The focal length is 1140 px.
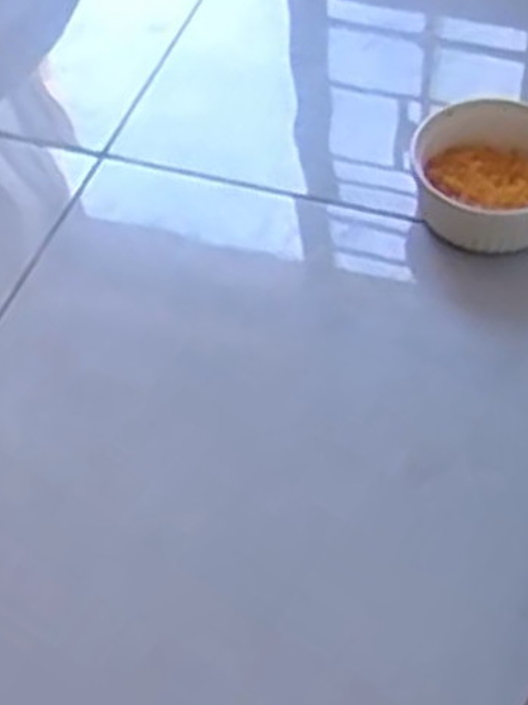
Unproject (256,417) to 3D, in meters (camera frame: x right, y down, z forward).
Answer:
(-0.004, 0.042, 0.760)

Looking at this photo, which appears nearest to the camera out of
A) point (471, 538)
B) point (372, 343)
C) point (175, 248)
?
point (471, 538)

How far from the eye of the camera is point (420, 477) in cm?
71.7

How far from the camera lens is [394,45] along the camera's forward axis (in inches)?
90.58

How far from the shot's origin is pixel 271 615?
0.693 m

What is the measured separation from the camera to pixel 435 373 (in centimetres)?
74.7

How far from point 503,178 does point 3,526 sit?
0.414 metres

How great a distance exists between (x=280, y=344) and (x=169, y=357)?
7.5cm

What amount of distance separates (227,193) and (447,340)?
205mm

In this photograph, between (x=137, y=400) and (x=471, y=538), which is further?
(x=137, y=400)

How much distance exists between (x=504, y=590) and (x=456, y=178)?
296mm

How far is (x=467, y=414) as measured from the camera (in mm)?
726

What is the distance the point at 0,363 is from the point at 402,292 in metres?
0.275

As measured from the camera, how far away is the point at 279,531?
72.2 centimetres

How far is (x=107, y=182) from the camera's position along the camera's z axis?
2.866 feet

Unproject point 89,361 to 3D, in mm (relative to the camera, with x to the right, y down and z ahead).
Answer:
(-116, 5, 785)

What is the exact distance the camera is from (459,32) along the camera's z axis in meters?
2.389

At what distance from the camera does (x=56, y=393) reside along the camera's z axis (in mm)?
772

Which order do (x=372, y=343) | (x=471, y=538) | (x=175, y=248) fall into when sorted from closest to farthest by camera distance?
1. (x=471, y=538)
2. (x=372, y=343)
3. (x=175, y=248)

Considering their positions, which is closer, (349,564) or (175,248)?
(349,564)

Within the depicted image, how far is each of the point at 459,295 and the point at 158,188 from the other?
0.242m

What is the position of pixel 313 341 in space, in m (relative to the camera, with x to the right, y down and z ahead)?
(0.034, -0.008, 0.784)
